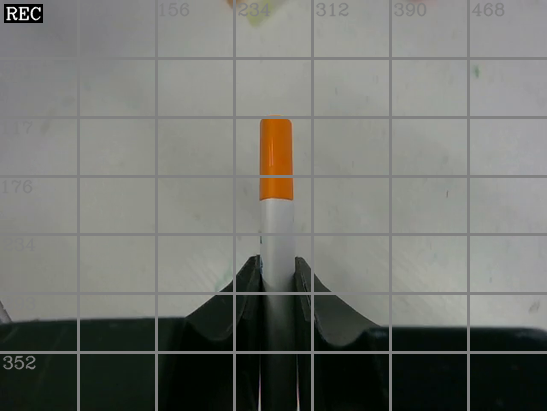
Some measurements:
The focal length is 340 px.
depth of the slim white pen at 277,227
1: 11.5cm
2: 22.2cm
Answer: 1
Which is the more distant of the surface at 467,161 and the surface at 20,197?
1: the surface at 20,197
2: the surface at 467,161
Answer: 1
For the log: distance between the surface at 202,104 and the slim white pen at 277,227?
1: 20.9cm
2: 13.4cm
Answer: 1
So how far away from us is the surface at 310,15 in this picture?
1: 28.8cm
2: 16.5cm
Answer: 1
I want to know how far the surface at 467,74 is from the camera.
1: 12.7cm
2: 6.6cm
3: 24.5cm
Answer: 3
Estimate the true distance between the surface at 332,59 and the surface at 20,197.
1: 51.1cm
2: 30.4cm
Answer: 2
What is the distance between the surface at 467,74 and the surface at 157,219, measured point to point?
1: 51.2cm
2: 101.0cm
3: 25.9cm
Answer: 3
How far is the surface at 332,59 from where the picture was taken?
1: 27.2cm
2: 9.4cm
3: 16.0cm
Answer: 1
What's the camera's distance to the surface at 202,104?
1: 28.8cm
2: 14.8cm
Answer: 1
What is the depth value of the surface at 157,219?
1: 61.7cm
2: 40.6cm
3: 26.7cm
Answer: 3
